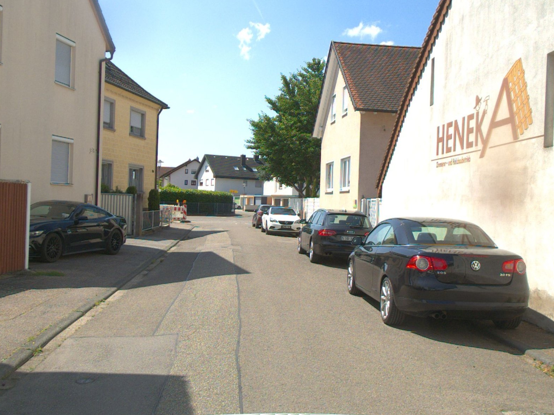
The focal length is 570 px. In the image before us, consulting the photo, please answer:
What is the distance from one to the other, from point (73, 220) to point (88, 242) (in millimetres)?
693

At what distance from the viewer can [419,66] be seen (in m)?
13.4

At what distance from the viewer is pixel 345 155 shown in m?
24.5

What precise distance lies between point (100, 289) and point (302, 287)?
3622mm

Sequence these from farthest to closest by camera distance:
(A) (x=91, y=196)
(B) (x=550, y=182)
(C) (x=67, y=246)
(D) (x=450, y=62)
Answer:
(A) (x=91, y=196)
(C) (x=67, y=246)
(D) (x=450, y=62)
(B) (x=550, y=182)

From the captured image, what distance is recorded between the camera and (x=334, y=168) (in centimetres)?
2635

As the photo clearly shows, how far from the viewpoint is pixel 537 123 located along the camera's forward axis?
8.08 meters

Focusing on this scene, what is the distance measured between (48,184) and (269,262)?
23.2 feet

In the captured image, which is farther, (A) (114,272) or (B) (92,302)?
(A) (114,272)

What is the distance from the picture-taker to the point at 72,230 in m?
13.6

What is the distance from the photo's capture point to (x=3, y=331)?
6426 mm

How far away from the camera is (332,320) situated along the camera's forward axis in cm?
757

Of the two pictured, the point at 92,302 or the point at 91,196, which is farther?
the point at 91,196

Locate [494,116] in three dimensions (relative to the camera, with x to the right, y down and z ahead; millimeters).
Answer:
(3608, -1433, 9505)

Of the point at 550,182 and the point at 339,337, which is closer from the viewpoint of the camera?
the point at 339,337

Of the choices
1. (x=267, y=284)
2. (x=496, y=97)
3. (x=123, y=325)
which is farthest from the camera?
(x=267, y=284)

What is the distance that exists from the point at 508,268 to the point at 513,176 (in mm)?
2670

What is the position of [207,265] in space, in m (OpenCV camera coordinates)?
(-1.72, 1.36, 13.97)

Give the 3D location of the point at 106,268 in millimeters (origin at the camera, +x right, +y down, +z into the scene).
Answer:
(-3813, 1311, 12614)

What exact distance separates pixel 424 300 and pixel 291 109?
1331 inches

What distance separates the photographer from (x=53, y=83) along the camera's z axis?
16635 millimetres

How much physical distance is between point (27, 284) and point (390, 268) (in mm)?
6405

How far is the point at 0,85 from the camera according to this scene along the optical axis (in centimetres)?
1442
